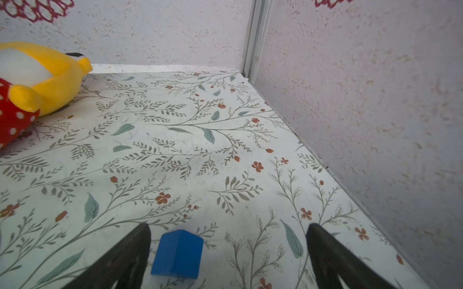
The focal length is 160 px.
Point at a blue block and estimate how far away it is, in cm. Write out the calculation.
Position in the image: (177, 252)
Endpoints: (157, 250), (201, 257)
Size in the image = sqrt((201 - 157)^2 + (257 - 250)^2) = 45 px
Physical size: about 4.0 cm
Depth = focal length * physical size / size in the image = 160 * 4.0 / 45 = 14.2 cm
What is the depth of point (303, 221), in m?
0.187
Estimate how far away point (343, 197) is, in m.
0.217
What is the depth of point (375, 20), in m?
0.211
